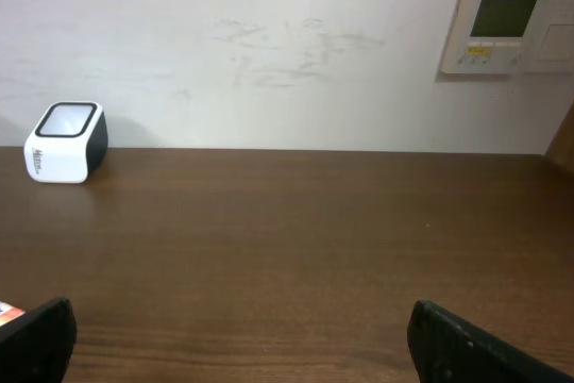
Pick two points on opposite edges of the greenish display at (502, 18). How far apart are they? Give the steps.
Physical size: about 8.0 cm
Opposite edges: (476, 18), (528, 18)
Apparent size = 528 - 476 = 52 px
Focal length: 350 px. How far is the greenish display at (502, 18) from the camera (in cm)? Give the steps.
Distance from the camera = focal length * physical size / apparent size = 350 * 8.0 / 52 = 53.8 cm
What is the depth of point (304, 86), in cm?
58.4
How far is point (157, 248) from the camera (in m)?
0.38
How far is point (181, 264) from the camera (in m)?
0.36
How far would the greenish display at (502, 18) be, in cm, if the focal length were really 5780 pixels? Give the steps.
Distance from the camera = focal length * physical size / apparent size = 5780 * 8.0 / 52 = 889.2 cm
